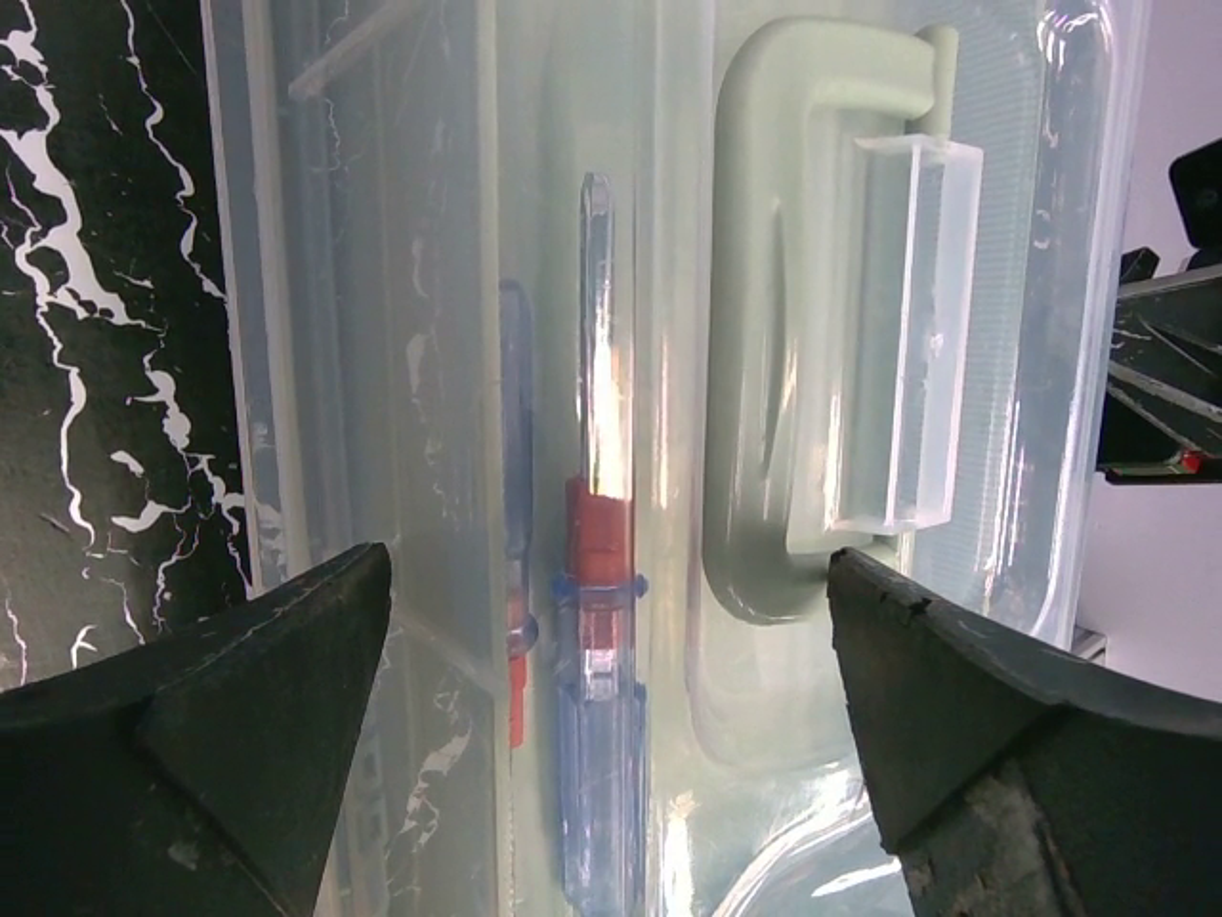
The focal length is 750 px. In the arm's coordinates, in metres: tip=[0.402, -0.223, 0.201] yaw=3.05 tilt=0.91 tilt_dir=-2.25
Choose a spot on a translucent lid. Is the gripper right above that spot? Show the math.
Translucent lid: at (860, 268)
Going straight down, the gripper lands at: (338, 451)
Error right in the picture ≈ 0.044 m
Error up in the picture ≈ 0.058 m
Picture right, in the arm's axes = (cos(yaw), sin(yaw)) = (cos(3.05), sin(3.05)) = (-0.996, 0.091)
Picture up, in the arm's axes = (-sin(yaw), cos(yaw)) = (-0.091, -0.996)
Move = error right × picture right + error up × picture up = 0.044 × (-0.996, 0.091) + 0.058 × (-0.091, -0.996) = (-0.049, -0.054) m
Target = tip + move = (0.402, -0.223) + (-0.049, -0.054) = (0.353, -0.277) m
Length of the move = √((-0.049)² + (-0.054)²) = 0.073 m
Lined up (within 0.02 m)? 0.073 ≥ 0.02, so no
